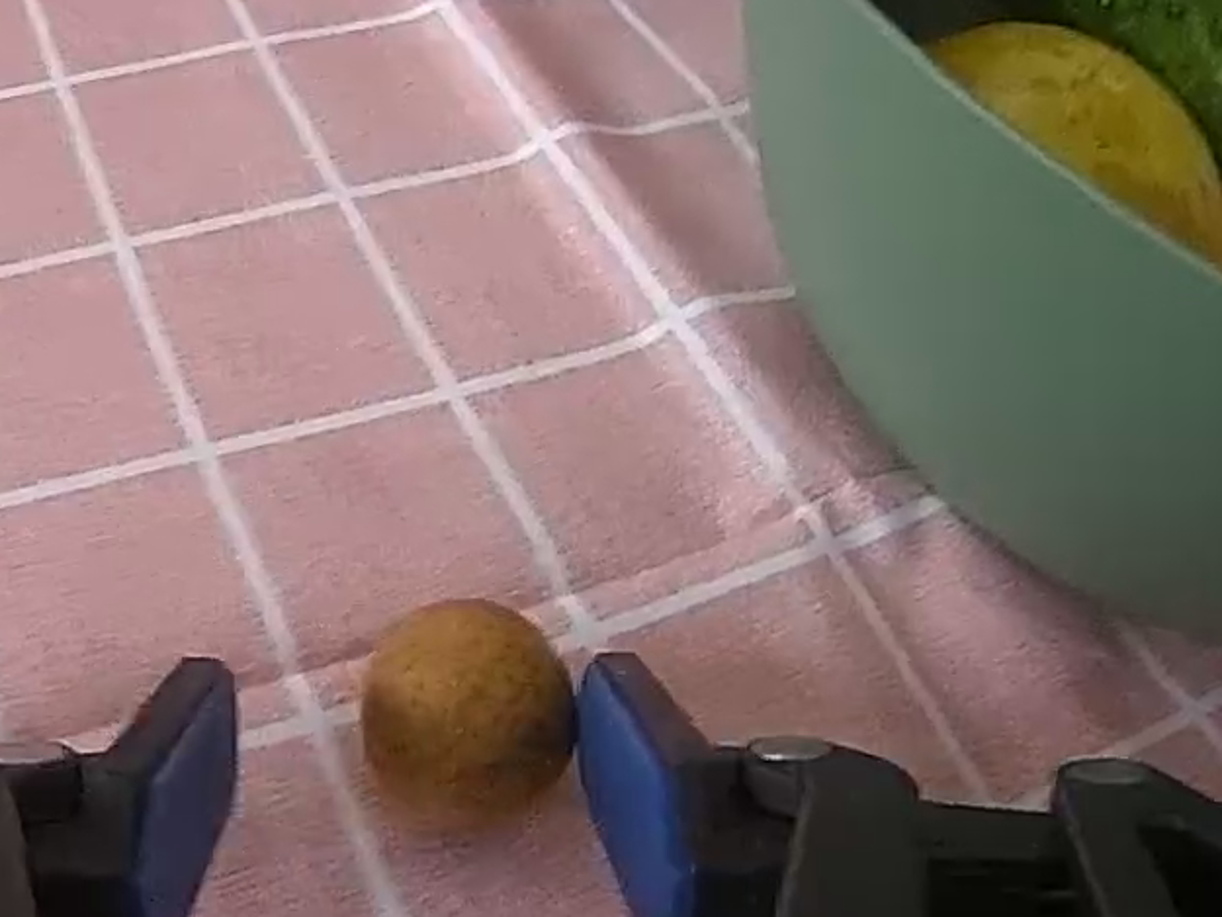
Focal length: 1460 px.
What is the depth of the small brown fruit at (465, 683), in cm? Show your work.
Physical size ≈ 2.7 cm
Endpoints: (465, 599), (465, 829)
Apparent size = 829 - 599 = 230 px
Depth = focal length × physical size / apparent size = 1460 × 2.7 / 230 = 17.1 cm
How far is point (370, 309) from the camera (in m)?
0.228
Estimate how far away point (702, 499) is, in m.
0.206
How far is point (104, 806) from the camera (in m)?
0.103
